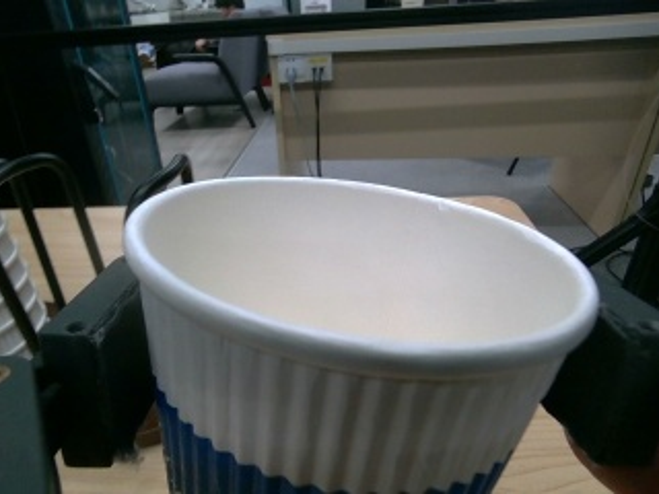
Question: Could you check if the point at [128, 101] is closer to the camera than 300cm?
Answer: yes

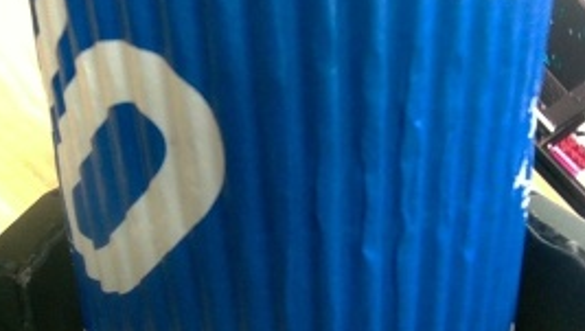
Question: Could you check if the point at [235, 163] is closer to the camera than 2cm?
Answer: no

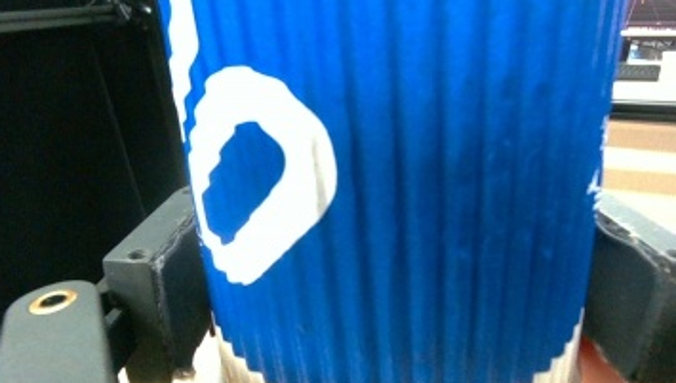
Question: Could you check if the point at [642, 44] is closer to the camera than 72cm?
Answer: no

